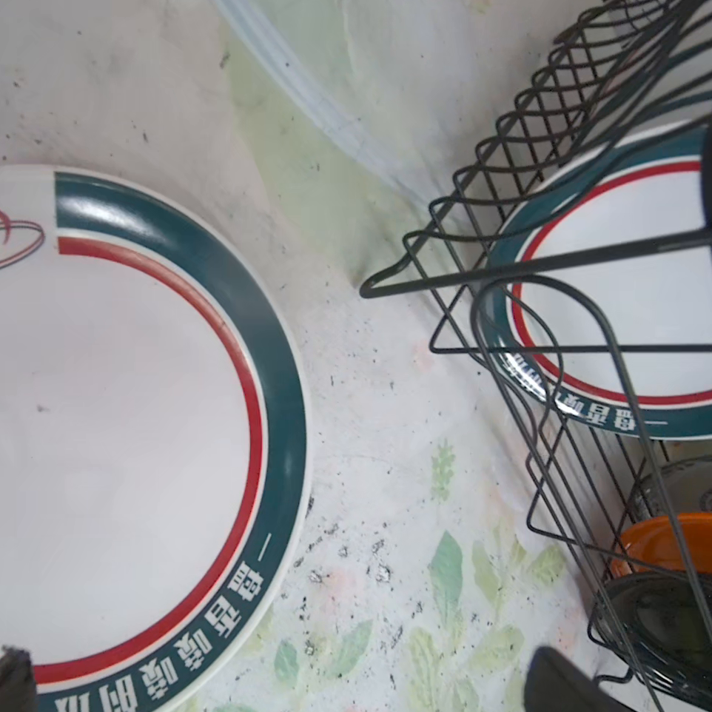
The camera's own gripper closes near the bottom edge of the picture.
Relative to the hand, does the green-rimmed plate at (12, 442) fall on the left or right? Left.
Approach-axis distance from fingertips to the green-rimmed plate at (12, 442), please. Approx. 8.4 cm.
